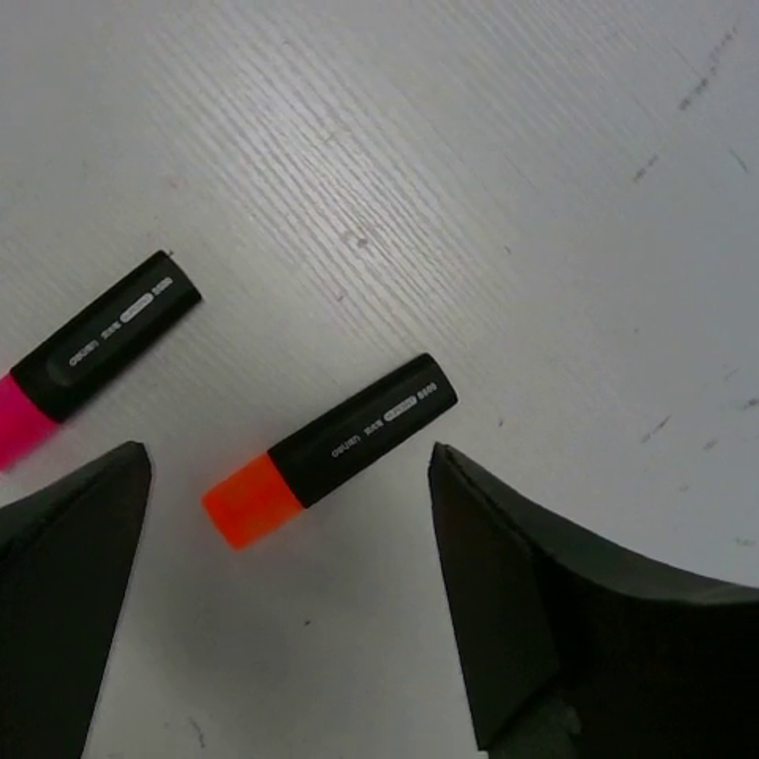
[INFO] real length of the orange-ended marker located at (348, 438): 10 cm
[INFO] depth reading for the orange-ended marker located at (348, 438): 24 cm
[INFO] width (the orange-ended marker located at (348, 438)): 3 cm
